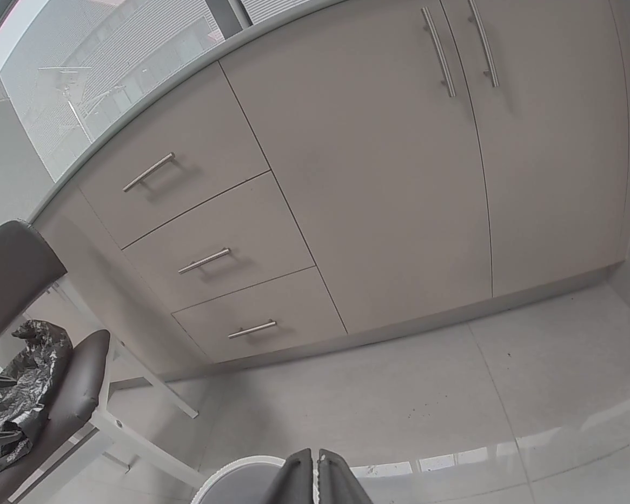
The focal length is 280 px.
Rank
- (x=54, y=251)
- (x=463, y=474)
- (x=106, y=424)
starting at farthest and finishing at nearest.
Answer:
(x=54, y=251) > (x=463, y=474) > (x=106, y=424)

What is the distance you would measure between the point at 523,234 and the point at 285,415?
73.8 cm

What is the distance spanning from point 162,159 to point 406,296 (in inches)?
23.37

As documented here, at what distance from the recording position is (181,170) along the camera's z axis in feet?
1.75

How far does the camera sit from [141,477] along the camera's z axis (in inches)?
24.12

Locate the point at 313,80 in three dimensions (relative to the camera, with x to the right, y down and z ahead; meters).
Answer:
(-0.001, -0.288, 0.445)

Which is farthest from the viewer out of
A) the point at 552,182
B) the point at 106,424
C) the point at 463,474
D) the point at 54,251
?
the point at 54,251

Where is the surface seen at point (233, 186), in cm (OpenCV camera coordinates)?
(-15.9, -13.1, 54.4)

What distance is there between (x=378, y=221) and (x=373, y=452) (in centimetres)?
49.1

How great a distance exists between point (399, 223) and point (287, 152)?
0.830ft

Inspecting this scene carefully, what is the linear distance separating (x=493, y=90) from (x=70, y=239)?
3.361ft

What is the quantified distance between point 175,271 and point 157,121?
1.139 ft

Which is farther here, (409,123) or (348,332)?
(348,332)

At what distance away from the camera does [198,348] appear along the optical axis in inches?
31.12

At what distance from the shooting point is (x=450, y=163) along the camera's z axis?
1.594 ft

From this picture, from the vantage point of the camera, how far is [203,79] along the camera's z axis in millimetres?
450

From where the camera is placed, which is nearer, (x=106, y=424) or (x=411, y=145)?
(x=106, y=424)

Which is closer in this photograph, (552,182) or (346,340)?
(552,182)

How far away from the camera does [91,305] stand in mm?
749

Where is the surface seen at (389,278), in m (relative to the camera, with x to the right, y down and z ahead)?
(0.167, 0.057, 0.615)

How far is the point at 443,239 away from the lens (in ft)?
1.83

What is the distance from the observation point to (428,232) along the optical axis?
0.55 metres

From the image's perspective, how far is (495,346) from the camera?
2.004 ft
